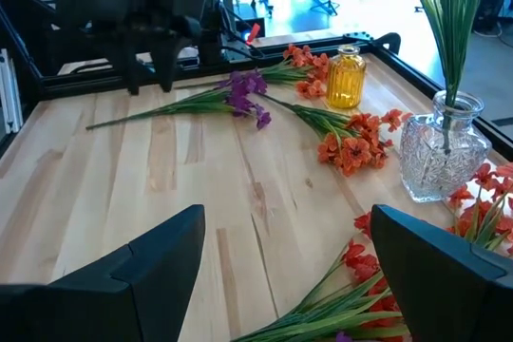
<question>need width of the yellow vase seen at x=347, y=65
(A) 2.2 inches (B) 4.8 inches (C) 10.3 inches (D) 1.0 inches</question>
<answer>(A)</answer>
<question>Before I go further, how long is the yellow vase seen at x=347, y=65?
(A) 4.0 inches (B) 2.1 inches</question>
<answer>(A)</answer>
